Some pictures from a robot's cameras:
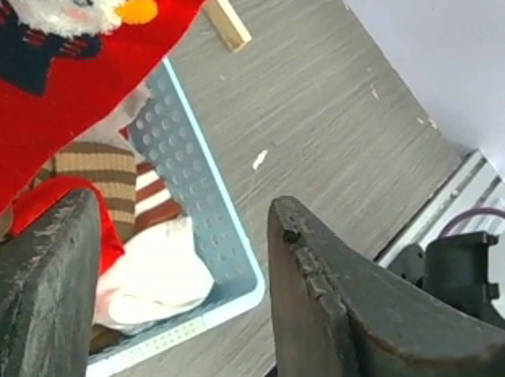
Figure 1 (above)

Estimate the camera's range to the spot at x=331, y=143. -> roughly 781 mm
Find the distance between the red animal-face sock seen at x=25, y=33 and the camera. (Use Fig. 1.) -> roughly 197 mm
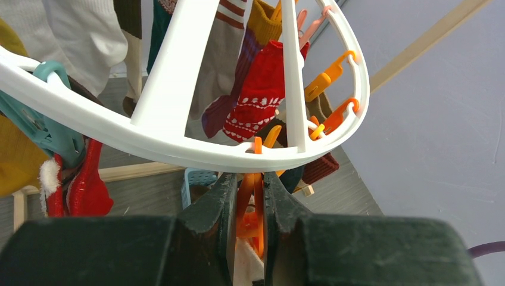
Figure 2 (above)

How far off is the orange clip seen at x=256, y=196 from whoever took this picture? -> roughly 130 mm
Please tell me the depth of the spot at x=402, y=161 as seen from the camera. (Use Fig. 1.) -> roughly 841 mm
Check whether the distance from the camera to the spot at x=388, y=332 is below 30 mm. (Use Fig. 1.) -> no
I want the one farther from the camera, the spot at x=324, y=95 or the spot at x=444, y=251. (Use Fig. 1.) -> the spot at x=324, y=95
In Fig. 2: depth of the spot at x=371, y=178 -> roughly 829 mm
